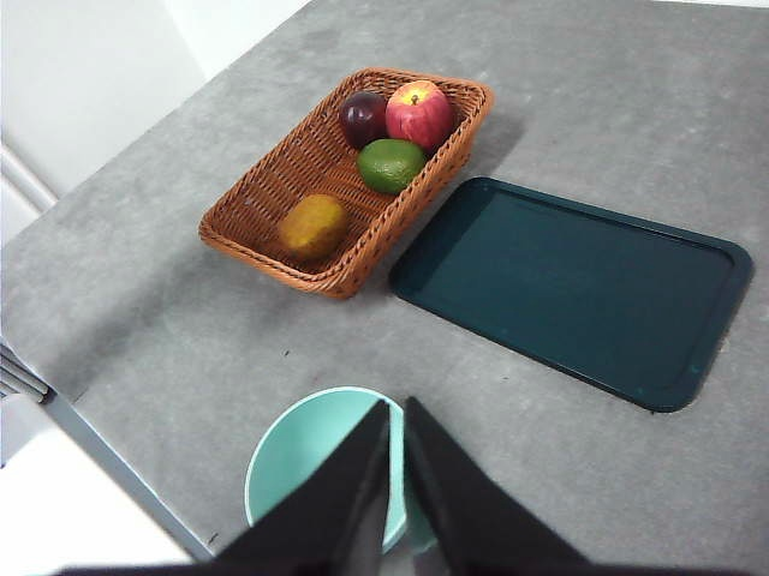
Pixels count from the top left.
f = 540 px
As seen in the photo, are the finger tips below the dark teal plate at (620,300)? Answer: Yes.
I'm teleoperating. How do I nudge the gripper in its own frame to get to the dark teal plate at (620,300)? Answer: Right by 7.1 inches, down by 3.7 inches, forward by 11.6 inches.
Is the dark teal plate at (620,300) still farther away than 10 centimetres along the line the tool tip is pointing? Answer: Yes.
